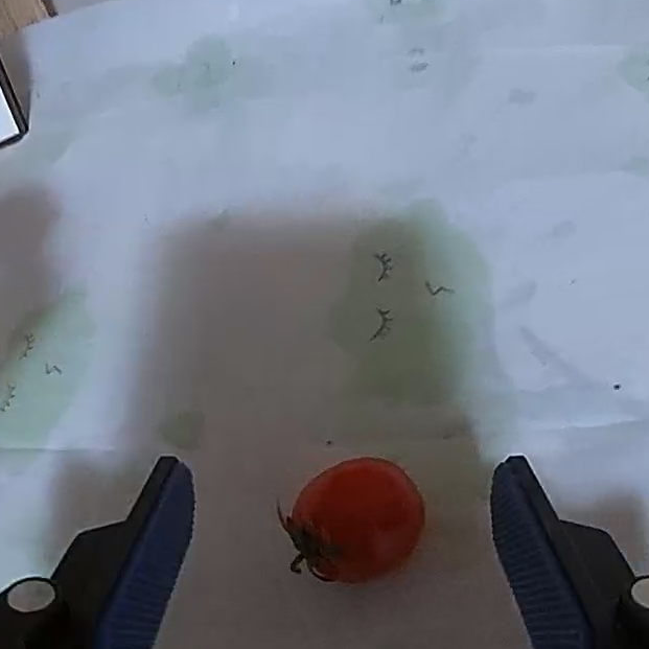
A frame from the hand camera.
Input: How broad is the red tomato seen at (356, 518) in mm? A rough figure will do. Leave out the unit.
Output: 27
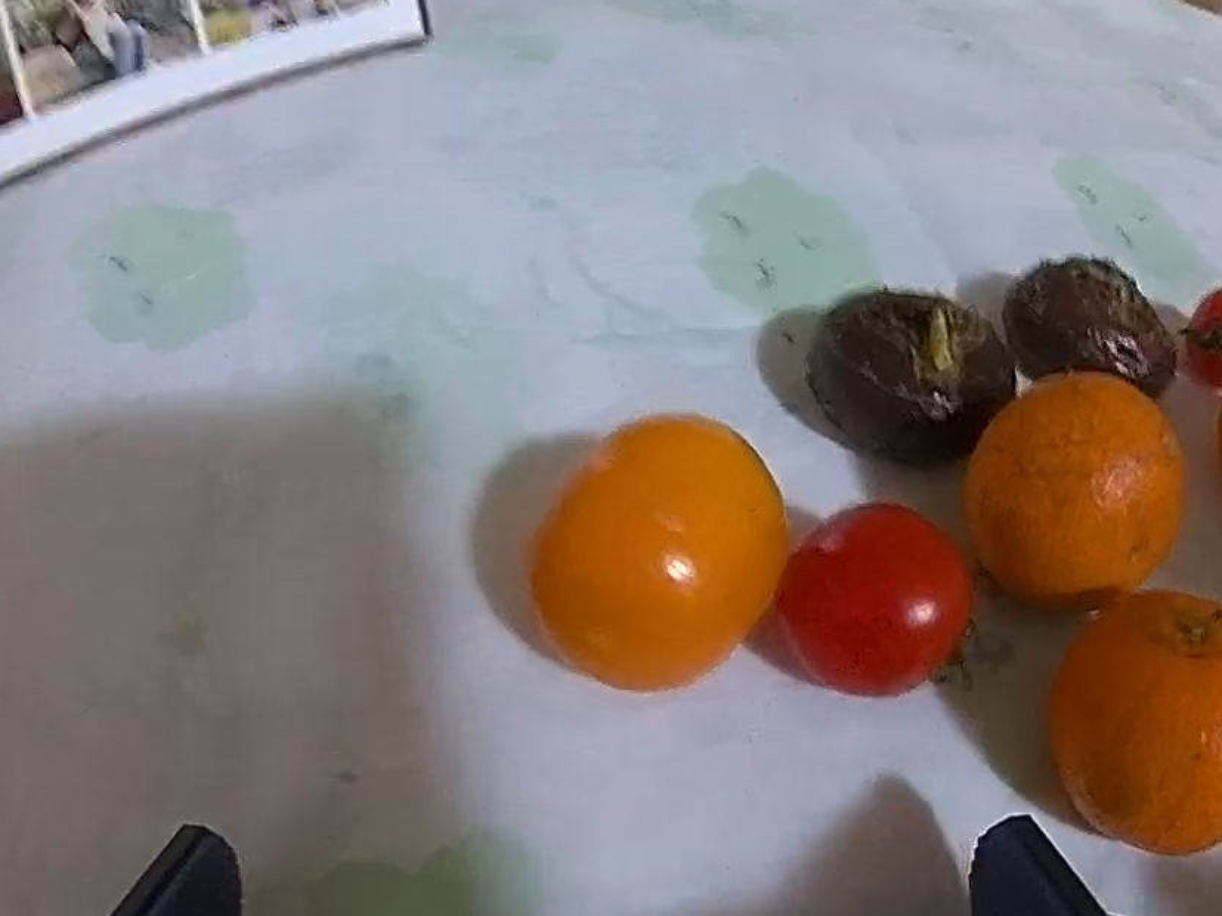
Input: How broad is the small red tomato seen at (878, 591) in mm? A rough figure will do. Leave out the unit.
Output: 28
